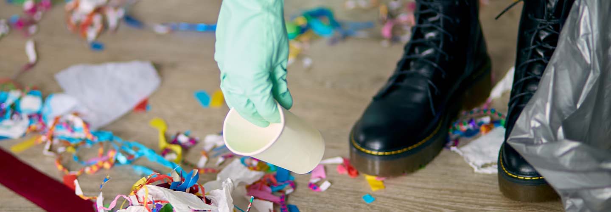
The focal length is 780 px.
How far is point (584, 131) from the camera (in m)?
0.791
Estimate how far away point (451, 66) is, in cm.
91.9
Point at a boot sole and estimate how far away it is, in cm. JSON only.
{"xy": [428, 143], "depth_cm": 88.5}
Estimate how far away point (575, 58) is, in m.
0.776
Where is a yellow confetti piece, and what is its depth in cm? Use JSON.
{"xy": [162, 138], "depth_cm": 97.7}
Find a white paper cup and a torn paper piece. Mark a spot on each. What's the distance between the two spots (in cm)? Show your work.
White paper cup: pixel (276, 141), depth ≈ 72.6 cm
Torn paper piece: pixel (109, 88), depth ≈ 109.8 cm
Offset in the image plane ≈ 25.6 cm
Depth offset = 109.8 − 72.6 = 37.2 cm
Straight-line distance = √(offset in the image plane² + depth offset²) = √(25.6² + 37.2²) = 45.2 cm
